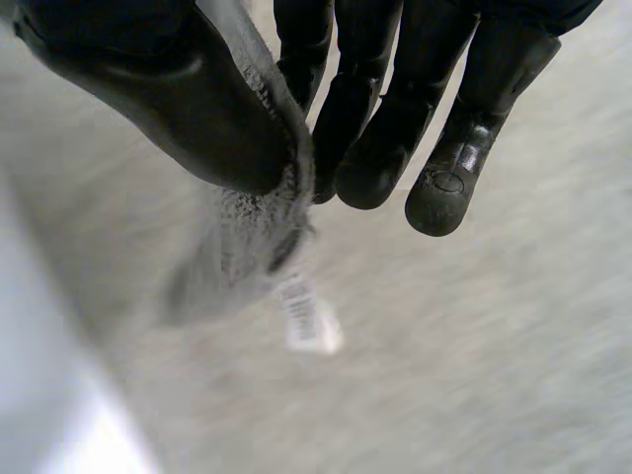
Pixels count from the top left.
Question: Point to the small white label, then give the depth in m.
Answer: 307,318, 0.587 meters

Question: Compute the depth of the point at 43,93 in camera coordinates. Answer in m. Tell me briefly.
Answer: Relative to the camera, the point at 43,93 sits at a depth of 0.632 meters.

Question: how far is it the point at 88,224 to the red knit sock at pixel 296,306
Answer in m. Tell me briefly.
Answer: I can't tell, because I don't see any red knit sock.

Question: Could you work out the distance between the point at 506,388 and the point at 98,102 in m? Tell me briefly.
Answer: Straight-line distance, the point at 506,388 to the point at 98,102: 0.777 meters.

